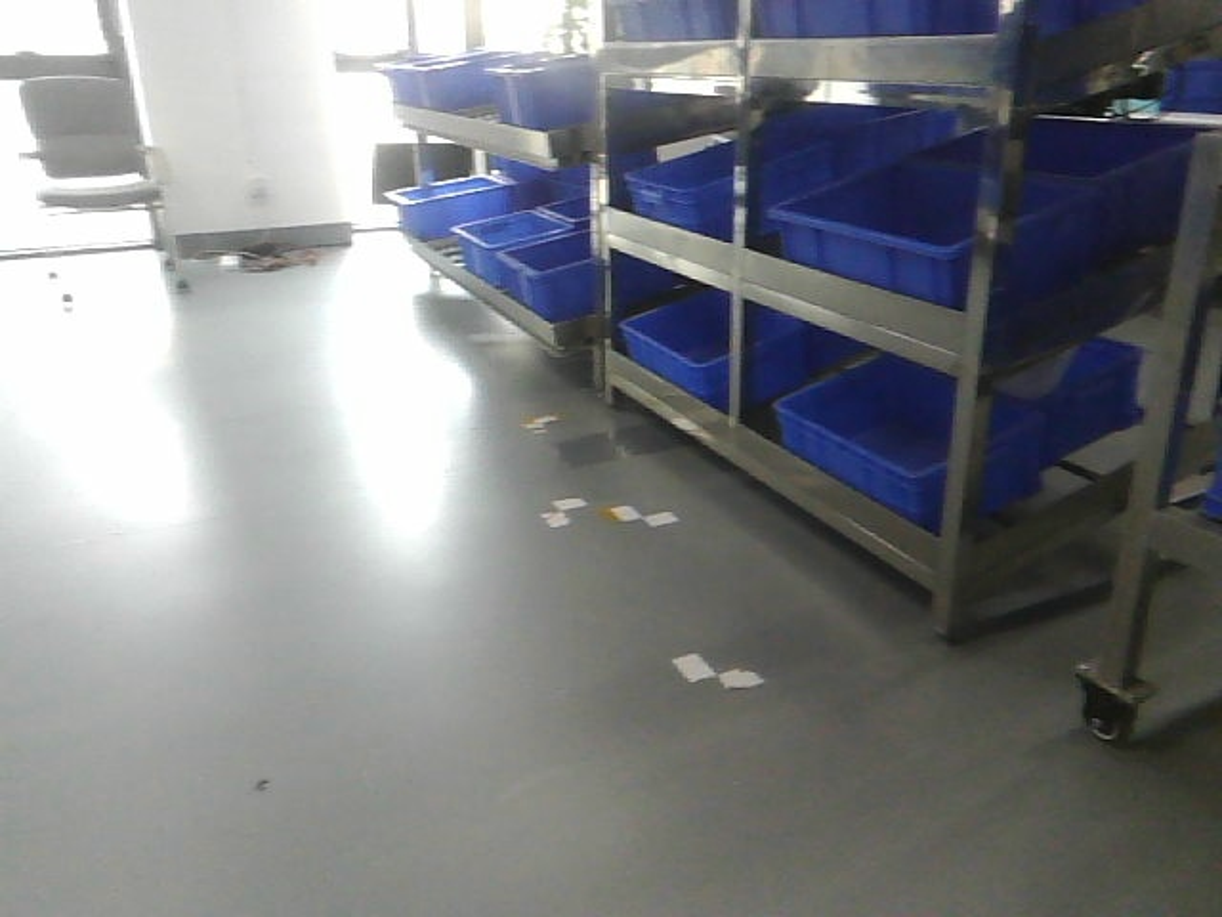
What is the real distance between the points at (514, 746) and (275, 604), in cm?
63.7
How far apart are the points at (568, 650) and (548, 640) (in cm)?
5.2
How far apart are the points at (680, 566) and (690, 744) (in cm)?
54.9
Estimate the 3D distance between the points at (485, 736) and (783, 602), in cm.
64.3
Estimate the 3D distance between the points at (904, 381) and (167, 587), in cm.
159.0
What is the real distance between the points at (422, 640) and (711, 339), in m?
1.31
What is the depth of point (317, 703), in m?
1.53
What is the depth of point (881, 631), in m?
1.68
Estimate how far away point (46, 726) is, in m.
1.49
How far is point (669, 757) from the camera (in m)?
1.39
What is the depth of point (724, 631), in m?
1.70
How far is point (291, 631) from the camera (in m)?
1.72
